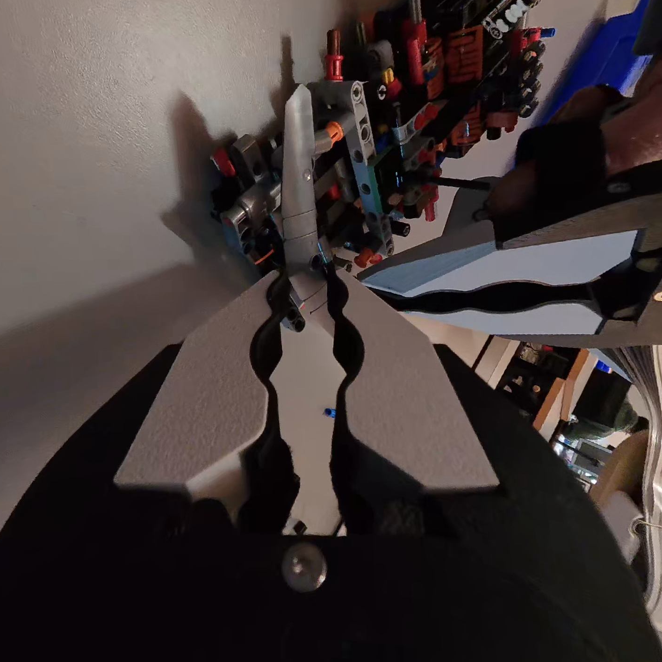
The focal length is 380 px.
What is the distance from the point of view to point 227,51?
121 mm

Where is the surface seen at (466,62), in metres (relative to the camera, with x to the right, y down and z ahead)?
(0.064, -0.129, 0.177)

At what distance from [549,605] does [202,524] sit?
0.047 metres

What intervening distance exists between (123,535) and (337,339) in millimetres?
68

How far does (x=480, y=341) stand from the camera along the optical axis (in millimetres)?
478

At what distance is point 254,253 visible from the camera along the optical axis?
148 mm

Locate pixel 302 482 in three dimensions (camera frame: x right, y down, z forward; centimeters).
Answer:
(-2.2, 10.7, 27.8)

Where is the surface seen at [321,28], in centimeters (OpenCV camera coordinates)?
(-0.4, -12.3, 14.5)

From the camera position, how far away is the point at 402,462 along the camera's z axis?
6.9cm

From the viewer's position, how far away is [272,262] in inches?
6.26

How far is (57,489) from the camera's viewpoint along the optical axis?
0.061 m

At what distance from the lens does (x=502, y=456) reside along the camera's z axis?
0.072 meters

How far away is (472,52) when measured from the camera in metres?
0.174

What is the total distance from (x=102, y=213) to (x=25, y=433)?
0.078m

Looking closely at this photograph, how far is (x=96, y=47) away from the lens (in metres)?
0.095

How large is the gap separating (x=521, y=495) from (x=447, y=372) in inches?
1.15

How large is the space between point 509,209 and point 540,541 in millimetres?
127

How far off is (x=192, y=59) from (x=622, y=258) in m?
0.160
